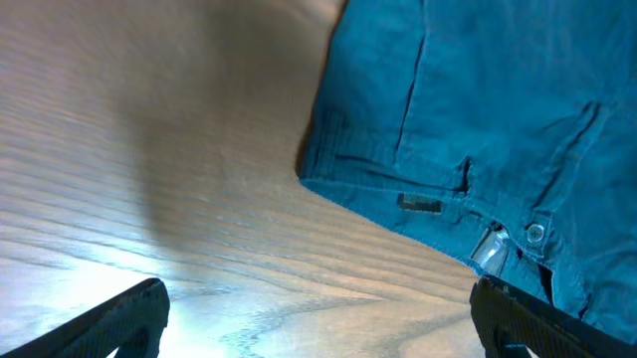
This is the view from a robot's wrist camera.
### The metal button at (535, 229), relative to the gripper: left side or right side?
Right, judging by the image.

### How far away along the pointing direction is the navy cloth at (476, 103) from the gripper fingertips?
About 20.2 centimetres.

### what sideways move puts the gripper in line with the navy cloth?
13.2 centimetres right, approximately.

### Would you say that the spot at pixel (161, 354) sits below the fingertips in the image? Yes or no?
Yes.

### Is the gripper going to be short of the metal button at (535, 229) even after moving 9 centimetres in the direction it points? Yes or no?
Yes.

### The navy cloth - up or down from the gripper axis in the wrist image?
Looks like up.

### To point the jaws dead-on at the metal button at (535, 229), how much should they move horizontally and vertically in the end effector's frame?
You'd move 19.1 centimetres right and 9.2 centimetres down.

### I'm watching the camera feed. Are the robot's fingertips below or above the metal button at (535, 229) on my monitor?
The robot's fingertips appear below the metal button at (535, 229) in the frame.

